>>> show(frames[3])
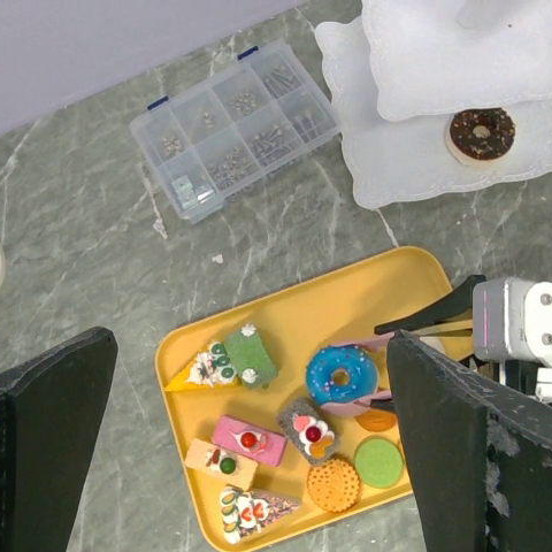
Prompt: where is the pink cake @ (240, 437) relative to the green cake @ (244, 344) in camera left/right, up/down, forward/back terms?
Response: Left: 0.1 inches, down: 3.2 inches, back: 0.8 inches

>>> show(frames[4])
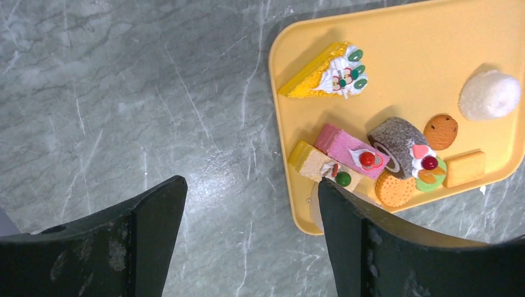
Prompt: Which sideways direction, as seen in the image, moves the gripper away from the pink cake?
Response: Left

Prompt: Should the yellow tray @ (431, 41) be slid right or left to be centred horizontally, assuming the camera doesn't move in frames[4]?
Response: Left

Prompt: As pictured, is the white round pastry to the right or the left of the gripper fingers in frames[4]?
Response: Right

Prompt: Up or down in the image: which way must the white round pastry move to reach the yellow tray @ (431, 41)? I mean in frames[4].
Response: Up

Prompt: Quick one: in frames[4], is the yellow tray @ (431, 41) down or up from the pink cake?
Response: Up

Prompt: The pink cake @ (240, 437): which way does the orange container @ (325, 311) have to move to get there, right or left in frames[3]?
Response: Left

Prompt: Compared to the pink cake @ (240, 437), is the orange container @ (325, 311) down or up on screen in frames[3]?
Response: Up

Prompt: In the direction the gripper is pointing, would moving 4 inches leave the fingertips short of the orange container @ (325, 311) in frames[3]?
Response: Yes

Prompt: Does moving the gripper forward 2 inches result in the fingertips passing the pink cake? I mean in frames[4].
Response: No

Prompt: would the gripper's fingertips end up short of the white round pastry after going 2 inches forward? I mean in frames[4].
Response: Yes

